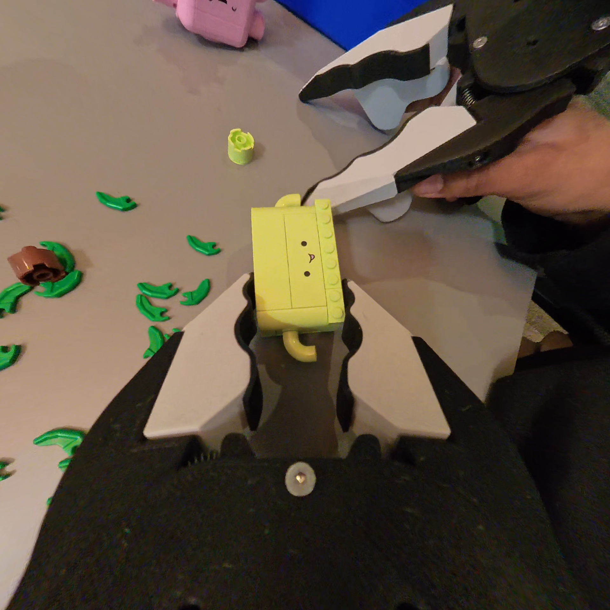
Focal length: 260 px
Of pixel 254,464 and pixel 380,275, which sits deeper in the scene? Pixel 380,275
Could you figure out which of pixel 407,2 and pixel 547,144 is farther away? Pixel 407,2
Is it more than 21 cm from the camera to pixel 467,174? Answer yes or no. No
Distance from camera to pixel 300,125: does it exceed 40 cm? Answer yes or no. No
